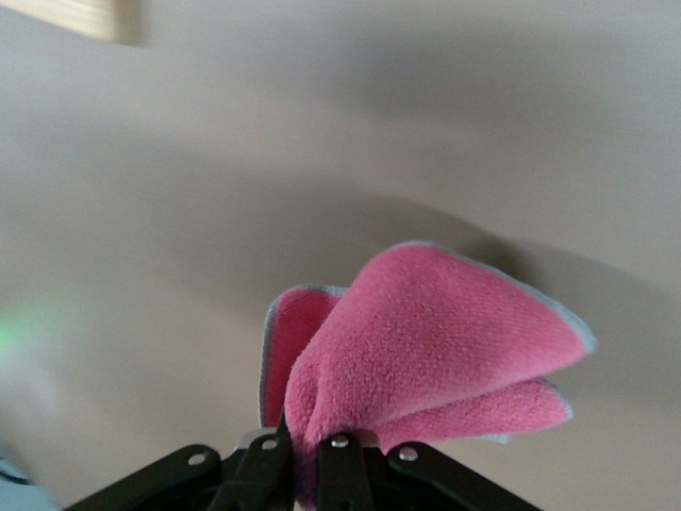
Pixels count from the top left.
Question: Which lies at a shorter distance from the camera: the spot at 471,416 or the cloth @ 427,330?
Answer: the cloth @ 427,330

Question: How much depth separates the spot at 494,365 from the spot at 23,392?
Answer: 465 mm

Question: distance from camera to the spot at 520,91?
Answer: 184 mm

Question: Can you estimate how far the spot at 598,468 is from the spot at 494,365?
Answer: 162 mm

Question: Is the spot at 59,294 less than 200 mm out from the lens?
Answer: no

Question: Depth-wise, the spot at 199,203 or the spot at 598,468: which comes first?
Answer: the spot at 598,468

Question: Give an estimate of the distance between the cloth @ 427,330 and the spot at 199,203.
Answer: 215 mm

